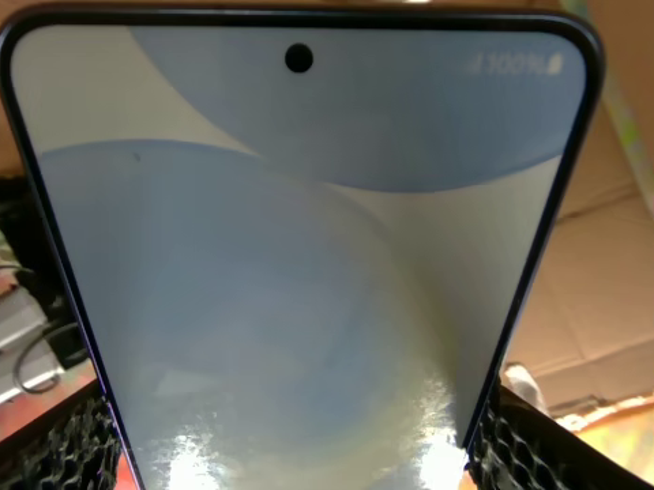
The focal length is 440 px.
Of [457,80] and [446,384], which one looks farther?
[446,384]

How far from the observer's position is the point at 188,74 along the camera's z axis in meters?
0.054

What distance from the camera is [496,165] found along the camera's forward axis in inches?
2.39

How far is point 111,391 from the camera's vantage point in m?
0.080

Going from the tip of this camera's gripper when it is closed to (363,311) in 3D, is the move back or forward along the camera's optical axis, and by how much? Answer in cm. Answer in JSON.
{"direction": "back", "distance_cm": 2.2}

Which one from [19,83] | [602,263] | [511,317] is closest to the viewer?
[19,83]

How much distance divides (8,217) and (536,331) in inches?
38.67

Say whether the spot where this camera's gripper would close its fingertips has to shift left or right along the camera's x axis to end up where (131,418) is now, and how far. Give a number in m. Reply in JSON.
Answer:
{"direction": "left", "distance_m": 0.032}

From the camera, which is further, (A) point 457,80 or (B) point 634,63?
(B) point 634,63

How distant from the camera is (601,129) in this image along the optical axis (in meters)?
0.923

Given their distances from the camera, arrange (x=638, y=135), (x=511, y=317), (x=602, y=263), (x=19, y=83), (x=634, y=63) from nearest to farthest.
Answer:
(x=19, y=83) → (x=511, y=317) → (x=634, y=63) → (x=638, y=135) → (x=602, y=263)

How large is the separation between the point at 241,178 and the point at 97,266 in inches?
1.08

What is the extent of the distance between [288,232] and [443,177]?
0.91 inches

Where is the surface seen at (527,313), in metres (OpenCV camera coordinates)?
(0.433, 0.149, 0.976)

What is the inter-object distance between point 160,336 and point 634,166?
109.4cm

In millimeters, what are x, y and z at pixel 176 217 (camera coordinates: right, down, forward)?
(-22, -4, 63)

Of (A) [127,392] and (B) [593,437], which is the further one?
(B) [593,437]

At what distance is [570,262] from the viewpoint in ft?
3.144

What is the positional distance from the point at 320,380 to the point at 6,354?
1.957 feet

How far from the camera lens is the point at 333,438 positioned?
0.088m

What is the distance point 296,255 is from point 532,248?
0.117ft

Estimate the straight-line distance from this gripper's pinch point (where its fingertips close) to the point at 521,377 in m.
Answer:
1.033

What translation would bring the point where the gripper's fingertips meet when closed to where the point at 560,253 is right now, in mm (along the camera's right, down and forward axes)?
(497, -15, 859)

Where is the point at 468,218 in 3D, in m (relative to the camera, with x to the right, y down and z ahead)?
(0.020, -0.004, 0.065)

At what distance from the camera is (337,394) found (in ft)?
0.269

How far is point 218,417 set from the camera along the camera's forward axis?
0.085m

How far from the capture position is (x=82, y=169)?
5.9 centimetres
